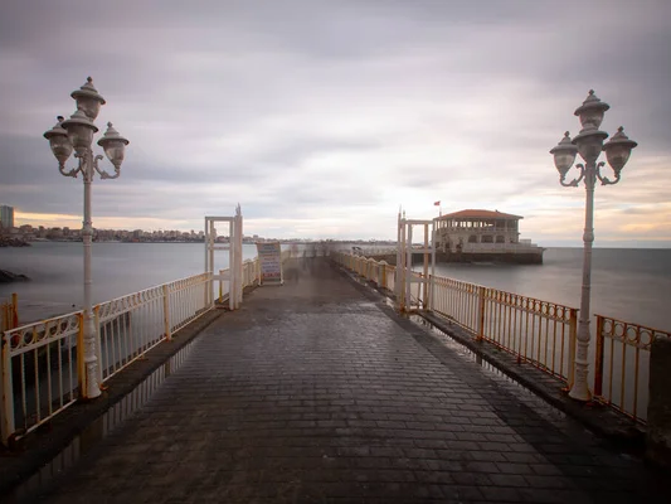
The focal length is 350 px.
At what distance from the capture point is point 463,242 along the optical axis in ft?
215

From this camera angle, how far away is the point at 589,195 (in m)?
4.69

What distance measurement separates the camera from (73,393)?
14.5 feet

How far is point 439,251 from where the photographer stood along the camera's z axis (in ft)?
219

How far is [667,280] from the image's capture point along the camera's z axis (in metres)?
50.3

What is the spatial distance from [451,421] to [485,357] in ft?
8.08

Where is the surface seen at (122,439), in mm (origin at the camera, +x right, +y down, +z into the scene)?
(-2117, 1862, 3386)

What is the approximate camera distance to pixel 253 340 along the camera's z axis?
6839 millimetres

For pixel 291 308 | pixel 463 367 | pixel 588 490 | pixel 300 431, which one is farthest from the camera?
pixel 291 308

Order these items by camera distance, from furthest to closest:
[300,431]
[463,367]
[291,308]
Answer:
1. [291,308]
2. [463,367]
3. [300,431]

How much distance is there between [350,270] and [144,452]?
20.6m

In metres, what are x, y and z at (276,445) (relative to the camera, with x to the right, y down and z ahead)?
(-0.57, 1.86, 3.34)

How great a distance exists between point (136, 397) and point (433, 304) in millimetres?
7553

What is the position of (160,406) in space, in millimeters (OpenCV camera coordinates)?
(-2088, 1842, 4080)

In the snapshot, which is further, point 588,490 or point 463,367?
point 463,367

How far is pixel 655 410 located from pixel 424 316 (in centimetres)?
586

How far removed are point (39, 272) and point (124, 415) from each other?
5507 centimetres

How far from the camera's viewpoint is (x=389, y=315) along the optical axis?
30.9 ft

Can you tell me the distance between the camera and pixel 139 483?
2777mm

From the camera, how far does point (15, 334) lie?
11.3ft

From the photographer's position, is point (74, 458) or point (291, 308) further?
point (291, 308)

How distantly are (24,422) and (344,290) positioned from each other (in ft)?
37.5

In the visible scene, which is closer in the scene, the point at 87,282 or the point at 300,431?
the point at 300,431
